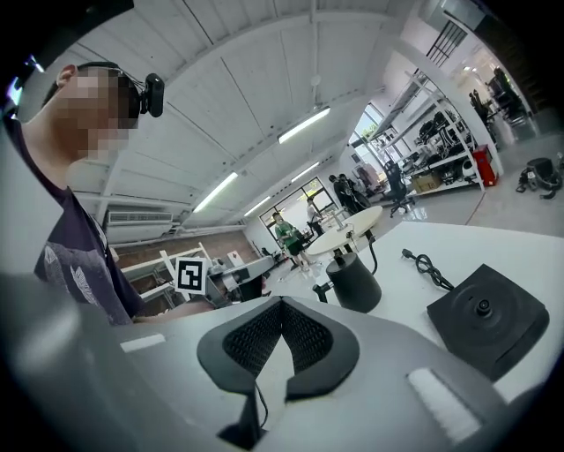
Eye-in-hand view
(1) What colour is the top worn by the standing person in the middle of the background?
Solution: Green
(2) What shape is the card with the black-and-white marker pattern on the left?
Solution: The marker card is roughly square.
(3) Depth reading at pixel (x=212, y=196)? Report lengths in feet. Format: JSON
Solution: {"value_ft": 7.9}
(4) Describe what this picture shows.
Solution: A fisheye view from a gripper shows a white table with a black corded base and a dark container on it, a person wearing a head-mounted device on the left, and a large workshop-like room with more people behind.
